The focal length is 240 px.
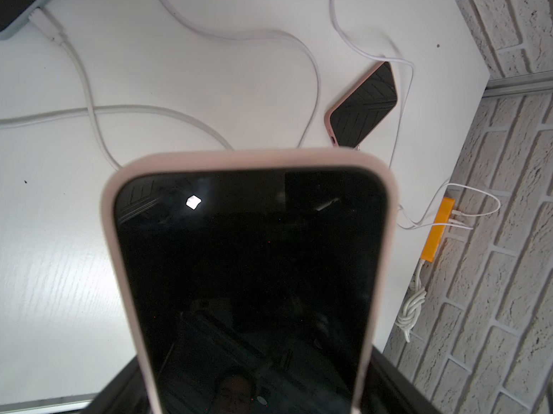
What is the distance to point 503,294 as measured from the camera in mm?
534

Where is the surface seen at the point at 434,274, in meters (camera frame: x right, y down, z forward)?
(0.403, 0.163, 0.640)

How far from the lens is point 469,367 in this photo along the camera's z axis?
1.807 feet

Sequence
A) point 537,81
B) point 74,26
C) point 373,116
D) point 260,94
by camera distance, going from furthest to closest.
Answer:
point 537,81
point 373,116
point 260,94
point 74,26

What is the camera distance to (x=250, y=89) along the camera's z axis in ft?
0.940

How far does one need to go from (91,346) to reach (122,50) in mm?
287

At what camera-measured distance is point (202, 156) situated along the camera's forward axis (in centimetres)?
6.0

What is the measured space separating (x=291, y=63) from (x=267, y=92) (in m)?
0.049

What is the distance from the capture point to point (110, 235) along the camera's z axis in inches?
2.27

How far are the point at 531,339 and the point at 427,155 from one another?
38.6cm

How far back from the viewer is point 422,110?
1.598 ft

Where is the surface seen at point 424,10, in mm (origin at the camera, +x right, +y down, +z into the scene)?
(248, -312, 426)

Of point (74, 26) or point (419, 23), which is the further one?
point (419, 23)

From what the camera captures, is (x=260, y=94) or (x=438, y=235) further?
(x=438, y=235)

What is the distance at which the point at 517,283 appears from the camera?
0.523 metres

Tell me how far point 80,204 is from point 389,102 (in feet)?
1.494

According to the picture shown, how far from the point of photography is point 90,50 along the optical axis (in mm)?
198

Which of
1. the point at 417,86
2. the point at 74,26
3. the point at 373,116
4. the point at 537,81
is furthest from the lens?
the point at 537,81

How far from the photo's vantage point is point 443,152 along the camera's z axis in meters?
0.563

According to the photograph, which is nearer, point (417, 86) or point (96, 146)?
point (96, 146)

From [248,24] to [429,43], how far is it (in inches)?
14.40

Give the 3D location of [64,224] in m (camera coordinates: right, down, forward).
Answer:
(-0.201, 0.016, 0.212)

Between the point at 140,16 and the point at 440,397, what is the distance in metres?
0.855
